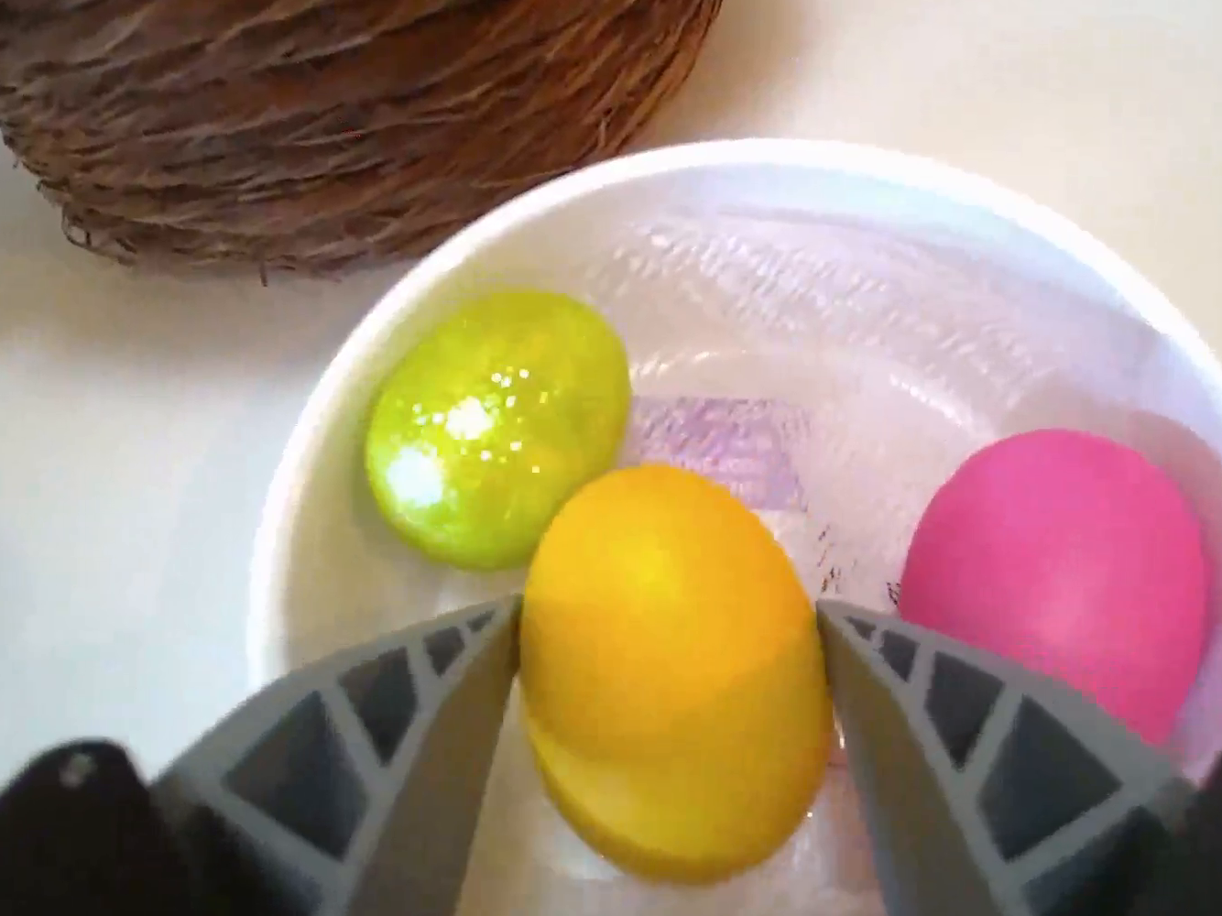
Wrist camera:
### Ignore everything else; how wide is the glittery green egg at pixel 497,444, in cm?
Approximately 4.3 cm.

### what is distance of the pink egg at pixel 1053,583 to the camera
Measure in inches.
It's 4.3 in away.

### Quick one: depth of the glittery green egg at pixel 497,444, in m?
0.122 m or so.

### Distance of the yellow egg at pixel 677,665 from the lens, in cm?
10.5 cm, roughly.

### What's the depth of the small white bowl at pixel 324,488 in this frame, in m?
I'd say 0.122 m.

